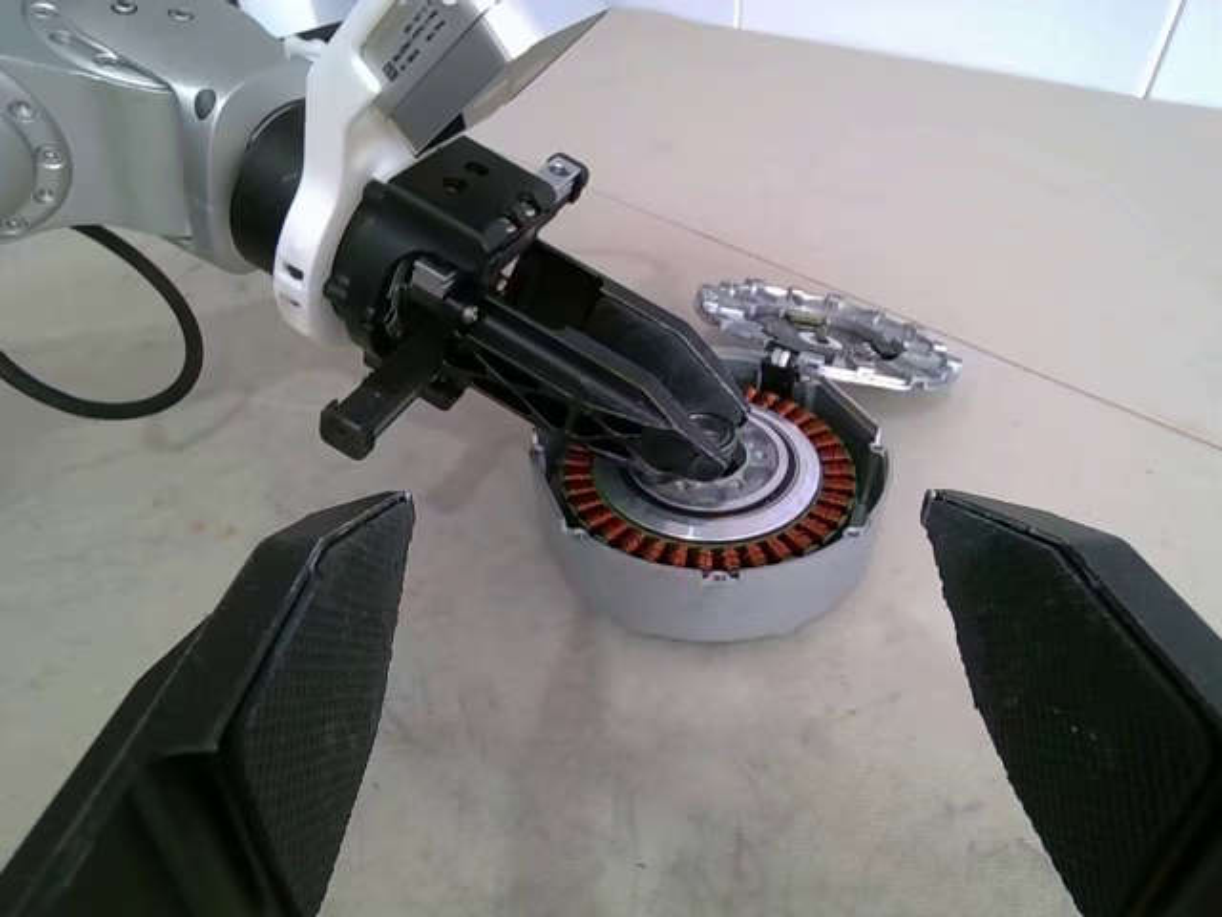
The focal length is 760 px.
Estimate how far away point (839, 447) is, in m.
0.198
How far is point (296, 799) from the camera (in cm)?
6.5
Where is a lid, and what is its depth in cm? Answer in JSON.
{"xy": [825, 335], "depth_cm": 26.2}
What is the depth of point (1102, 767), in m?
0.067
